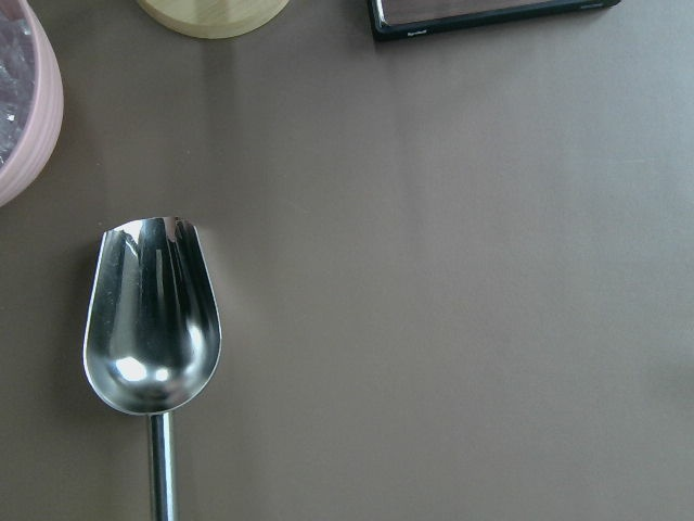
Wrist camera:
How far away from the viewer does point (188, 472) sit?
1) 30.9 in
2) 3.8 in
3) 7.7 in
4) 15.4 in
4
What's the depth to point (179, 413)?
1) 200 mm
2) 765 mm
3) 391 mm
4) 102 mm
3
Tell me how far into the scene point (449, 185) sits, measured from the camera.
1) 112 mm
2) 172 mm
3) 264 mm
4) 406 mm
4
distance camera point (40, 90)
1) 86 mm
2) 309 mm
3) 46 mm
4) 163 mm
2
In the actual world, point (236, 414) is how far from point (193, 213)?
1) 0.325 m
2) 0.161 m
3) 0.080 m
2
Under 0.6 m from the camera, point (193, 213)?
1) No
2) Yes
2
